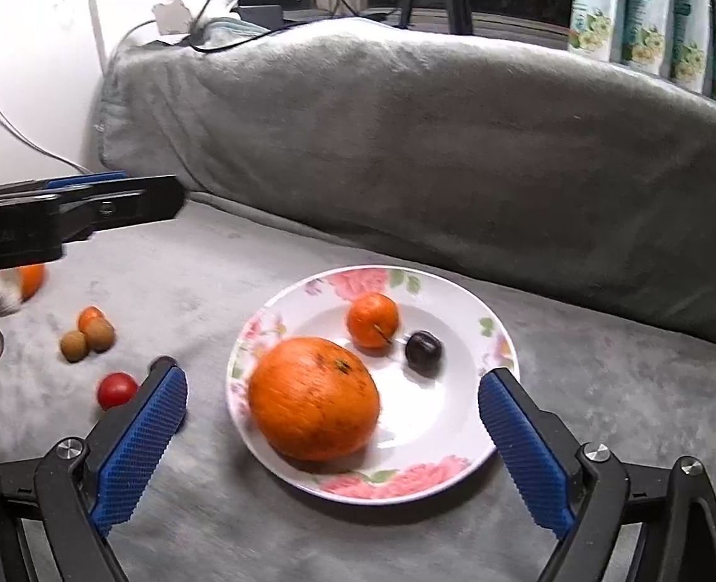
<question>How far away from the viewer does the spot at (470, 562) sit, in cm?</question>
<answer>roughly 16.0 centimeters</answer>
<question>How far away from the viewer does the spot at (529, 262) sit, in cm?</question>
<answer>roughly 30.8 centimeters</answer>
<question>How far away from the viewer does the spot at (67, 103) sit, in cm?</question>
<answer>roughly 37.9 centimeters</answer>
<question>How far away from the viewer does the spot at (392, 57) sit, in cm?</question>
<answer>roughly 25.1 centimeters</answer>
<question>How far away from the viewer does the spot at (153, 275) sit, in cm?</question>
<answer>roughly 34.5 centimeters</answer>
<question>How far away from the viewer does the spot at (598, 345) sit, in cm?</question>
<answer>roughly 26.2 centimeters</answer>
